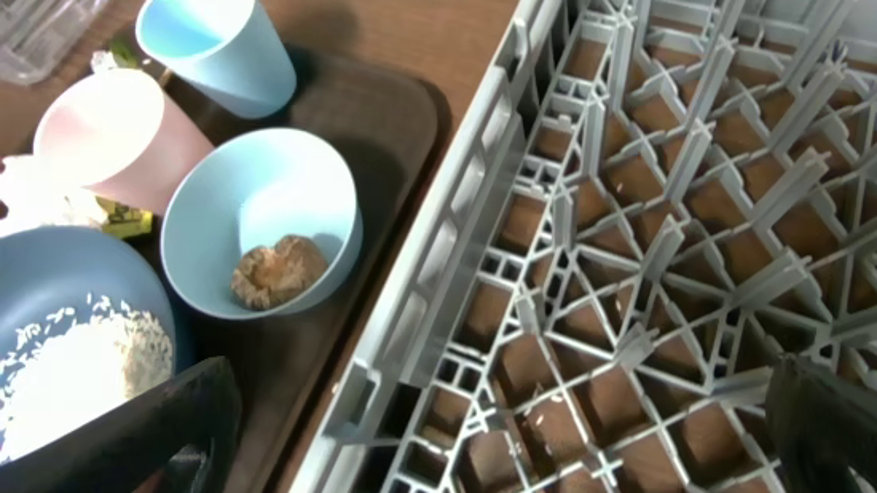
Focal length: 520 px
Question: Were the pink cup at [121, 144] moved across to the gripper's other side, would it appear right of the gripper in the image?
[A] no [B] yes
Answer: B

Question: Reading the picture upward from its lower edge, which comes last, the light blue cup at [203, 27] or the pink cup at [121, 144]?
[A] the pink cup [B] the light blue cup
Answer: B

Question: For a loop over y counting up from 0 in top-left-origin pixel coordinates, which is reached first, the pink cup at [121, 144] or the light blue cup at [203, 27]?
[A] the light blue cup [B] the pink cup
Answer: A

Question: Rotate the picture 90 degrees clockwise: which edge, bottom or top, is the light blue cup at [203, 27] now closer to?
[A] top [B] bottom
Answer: A

